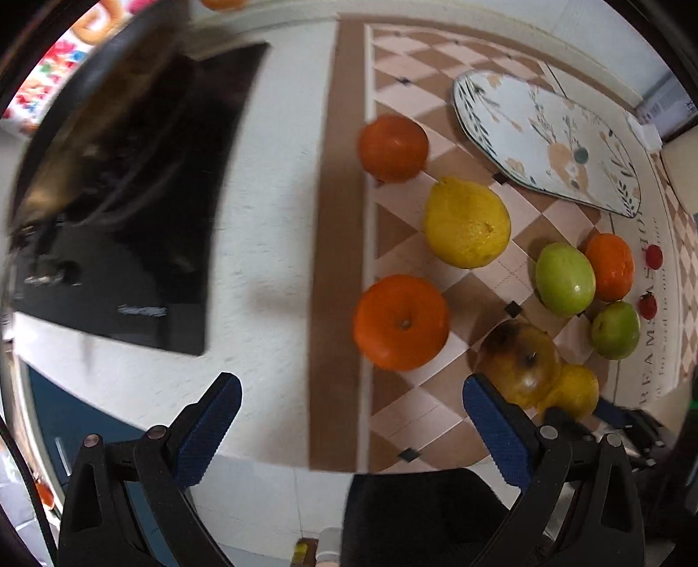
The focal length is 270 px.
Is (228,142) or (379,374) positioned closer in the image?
(379,374)

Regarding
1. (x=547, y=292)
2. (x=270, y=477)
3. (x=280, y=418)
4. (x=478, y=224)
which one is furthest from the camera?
(x=270, y=477)

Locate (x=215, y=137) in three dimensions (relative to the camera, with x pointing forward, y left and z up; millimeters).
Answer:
(225, 137, 152)

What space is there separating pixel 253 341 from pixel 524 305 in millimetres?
223

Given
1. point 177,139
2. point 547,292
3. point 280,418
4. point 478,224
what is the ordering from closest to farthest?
point 478,224 < point 547,292 < point 280,418 < point 177,139

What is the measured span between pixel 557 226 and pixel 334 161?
0.709 feet

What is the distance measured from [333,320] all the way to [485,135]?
8.52 inches

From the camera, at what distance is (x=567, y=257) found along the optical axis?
151 millimetres

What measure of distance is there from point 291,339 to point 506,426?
160mm

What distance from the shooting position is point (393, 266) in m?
0.200

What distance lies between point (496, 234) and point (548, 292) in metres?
0.074

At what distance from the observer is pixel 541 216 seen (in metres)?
0.199

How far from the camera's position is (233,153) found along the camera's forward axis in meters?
0.224

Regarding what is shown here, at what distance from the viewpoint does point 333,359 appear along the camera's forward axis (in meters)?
0.194

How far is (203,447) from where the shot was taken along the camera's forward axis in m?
0.070

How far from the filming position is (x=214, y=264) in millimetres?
210

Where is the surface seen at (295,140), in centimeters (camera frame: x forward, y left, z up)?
(22.1, 4.9, 13.2)

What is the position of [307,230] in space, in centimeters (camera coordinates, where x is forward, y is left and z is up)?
(20.8, 3.3, 4.2)

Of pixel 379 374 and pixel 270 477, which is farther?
pixel 270 477

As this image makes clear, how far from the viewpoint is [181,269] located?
0.680 ft

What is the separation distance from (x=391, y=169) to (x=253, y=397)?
202 millimetres

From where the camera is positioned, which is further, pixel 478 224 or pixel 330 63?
pixel 330 63

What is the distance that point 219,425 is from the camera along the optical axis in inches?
3.30
